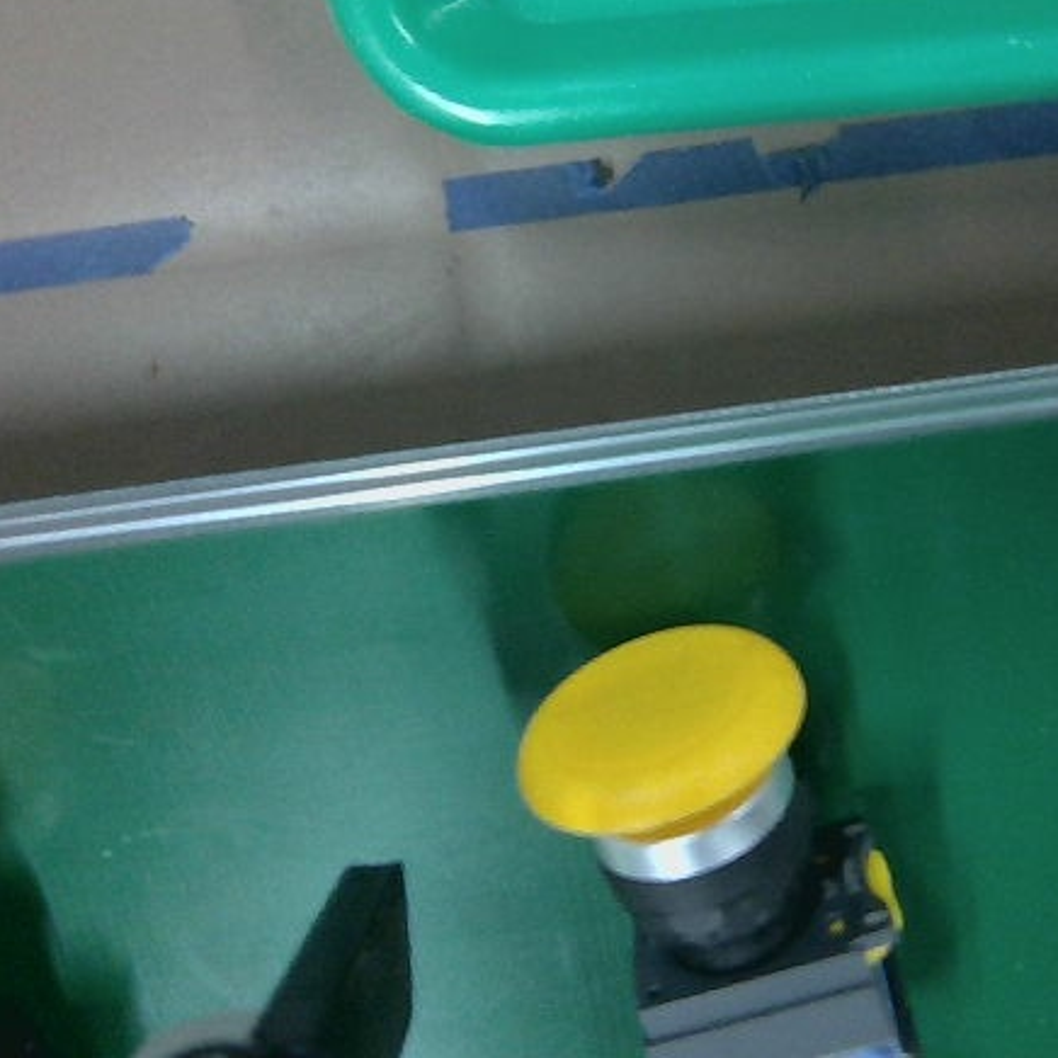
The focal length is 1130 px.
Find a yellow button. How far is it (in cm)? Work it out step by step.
Location: (668, 729)
Edge pixels: (521, 782), (804, 688)
Size in pixels = √((804 − 521)² + (782 − 688)²) = 298 px
Actual size ≈ 4.1 cm
Distance from the camera = focal length × actual size / size in pixels = 1130 × 4.1 / 298 = 15.5 cm
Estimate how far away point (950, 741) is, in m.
0.166
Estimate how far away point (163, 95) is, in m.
0.211
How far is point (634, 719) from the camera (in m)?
0.154
